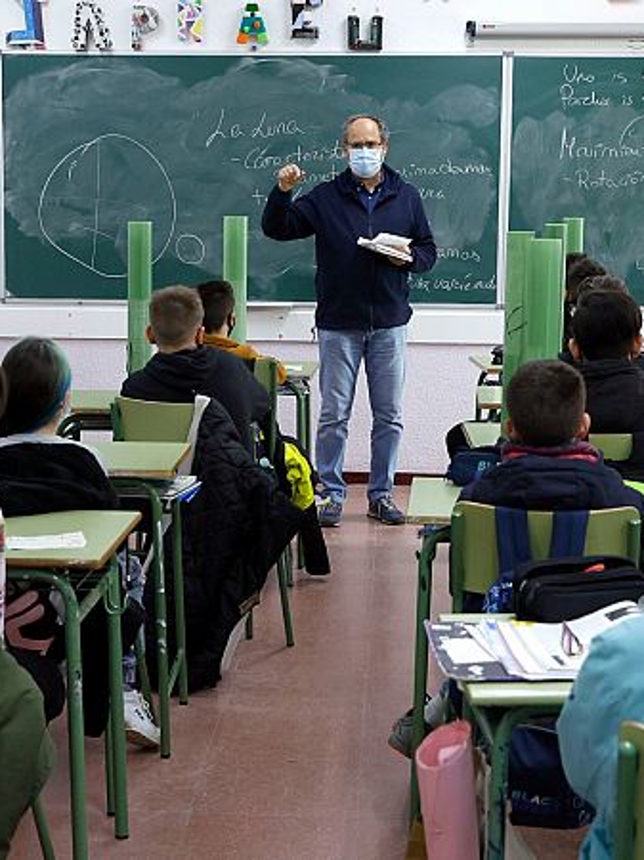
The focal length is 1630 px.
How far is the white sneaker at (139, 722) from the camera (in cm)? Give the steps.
Edge pixels: (129, 690), (149, 749)
Actual size parallel to the image plane ~ 14.6 cm
Apparent size = sqrt((149 - 129)**2 + (749 - 690)**2) = 62 px
Distance from the camera = focal length * actual size / apparent size = 1630 * 14.6 / 62 = 383.8 cm
